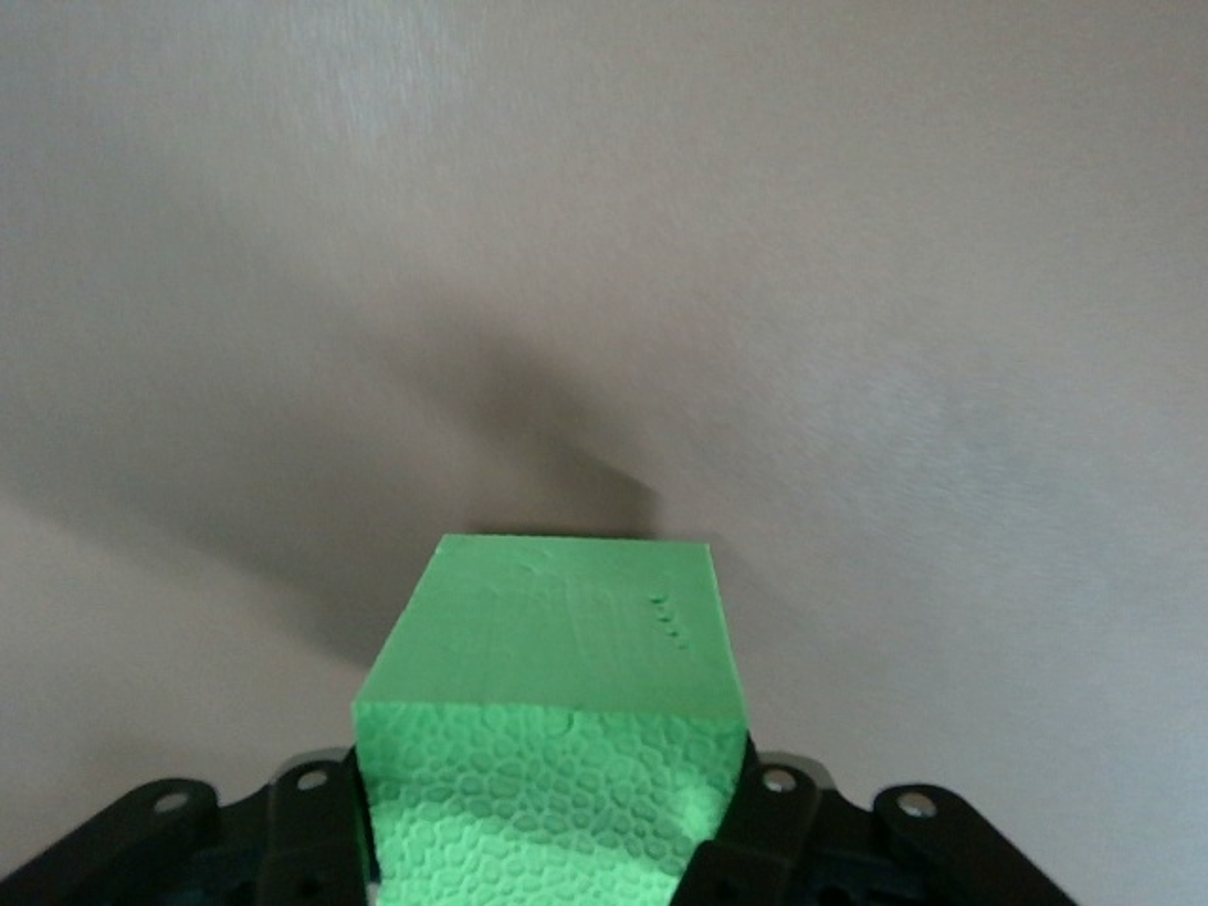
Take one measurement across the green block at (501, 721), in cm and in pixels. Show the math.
Real size ≈ 5.9 cm
Edges: (355, 721), (746, 721)
Size in pixels = 746 - 355 = 391 px
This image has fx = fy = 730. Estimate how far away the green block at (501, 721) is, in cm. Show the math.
Distance = focal length · real size / size in pixels = 730 · 5.9 / 391 = 11.0 cm
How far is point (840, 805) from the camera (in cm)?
11.6
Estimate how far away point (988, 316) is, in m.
0.17
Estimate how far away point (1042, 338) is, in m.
0.17
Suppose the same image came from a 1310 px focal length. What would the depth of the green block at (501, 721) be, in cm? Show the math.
Distance = focal length · real size / size in pixels = 1310 · 5.9 / 391 = 19.8 cm
